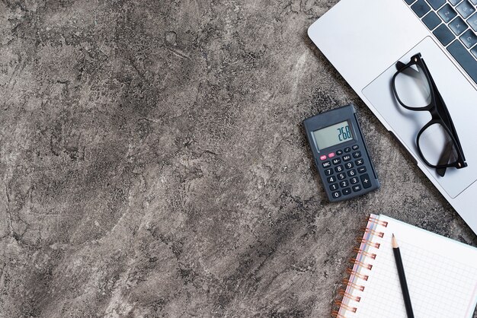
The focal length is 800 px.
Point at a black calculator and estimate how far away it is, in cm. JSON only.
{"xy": [340, 154], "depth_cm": 93.5}
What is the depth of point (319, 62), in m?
0.952
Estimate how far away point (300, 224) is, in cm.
95.3
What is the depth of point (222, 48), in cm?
95.5
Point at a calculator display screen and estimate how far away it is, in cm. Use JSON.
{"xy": [333, 135], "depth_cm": 93.7}
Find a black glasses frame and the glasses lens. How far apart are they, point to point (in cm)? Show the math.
Black glasses frame: pixel (434, 111), depth: about 90.0 cm
Glasses lens: pixel (413, 87), depth: about 92.1 cm
Offset across the image: about 3.5 cm
Depth offset = 92.1 - 90.0 = 2.1 cm
Total distance = sqrt(offset across the image^2 + depth offset^2) = sqrt(3.5^2 + 2.1^2) = 4.1 cm
